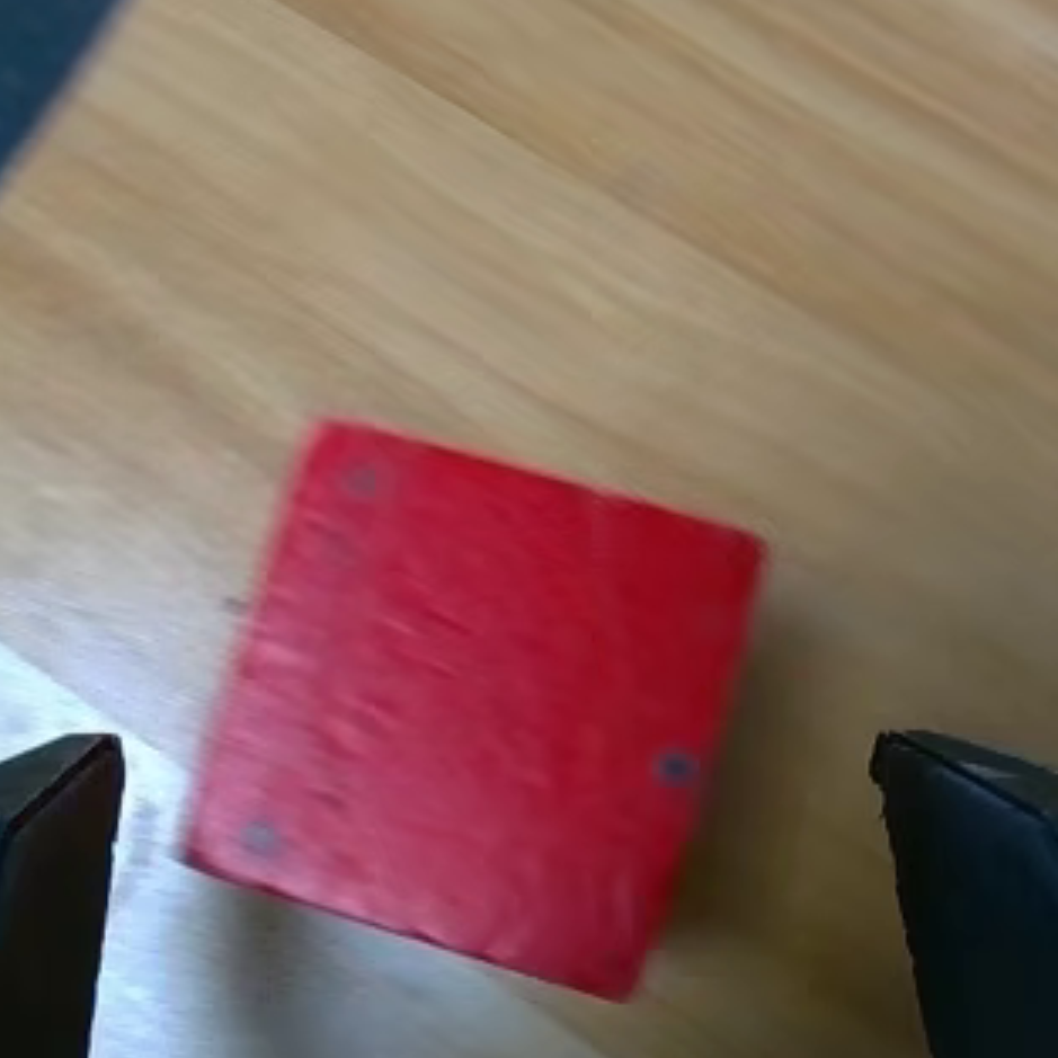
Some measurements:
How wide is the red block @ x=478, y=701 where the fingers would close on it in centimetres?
roughly 4.0 centimeters

